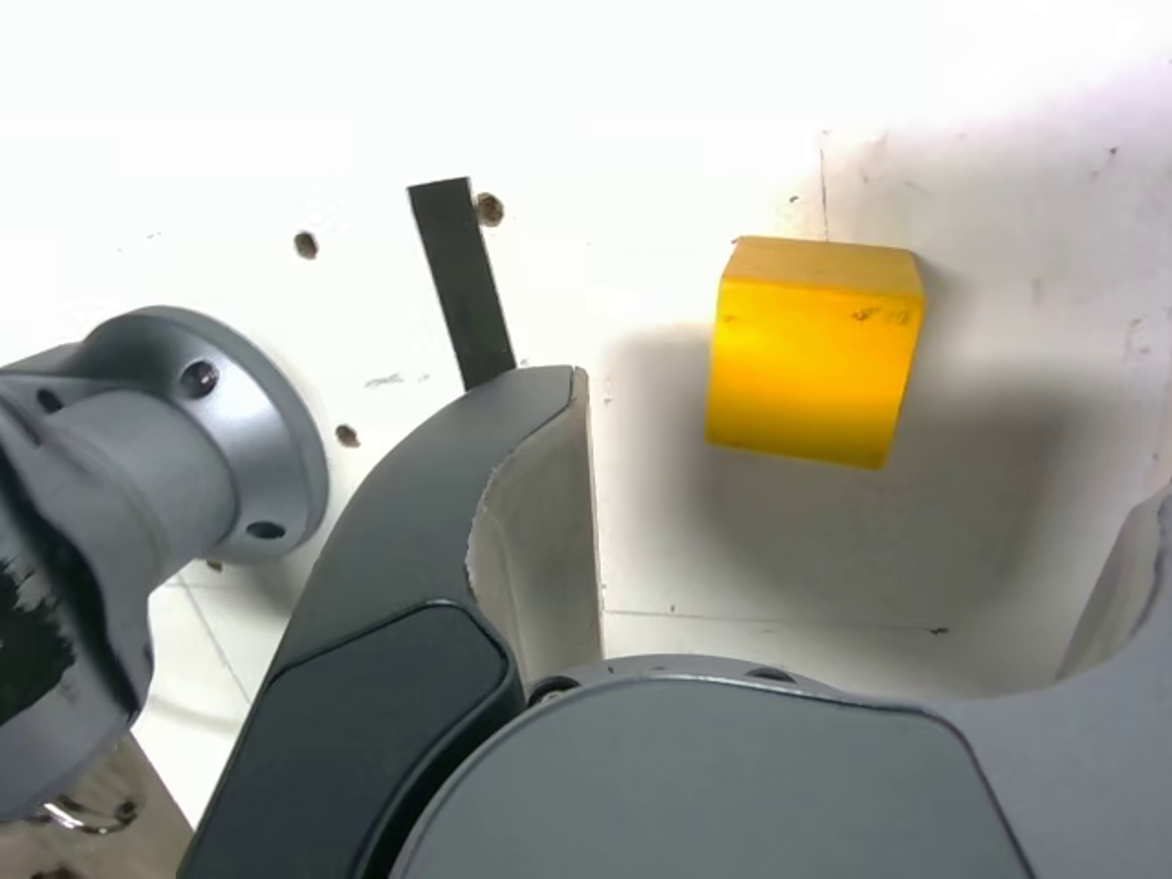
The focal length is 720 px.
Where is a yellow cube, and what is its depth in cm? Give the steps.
Position in the image: (819, 319)
Endpoints: (715, 335), (911, 362)
Span in the image = √((911 − 715)² + (362 − 335)²) = 198 px
Physical span ≈ 4.0 cm
Depth = focal length × physical span ÷ span in the image = 720 × 4.0 ÷ 198 = 14.5 cm
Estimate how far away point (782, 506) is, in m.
0.21
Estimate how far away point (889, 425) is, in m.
0.15
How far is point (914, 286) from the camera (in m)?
0.14
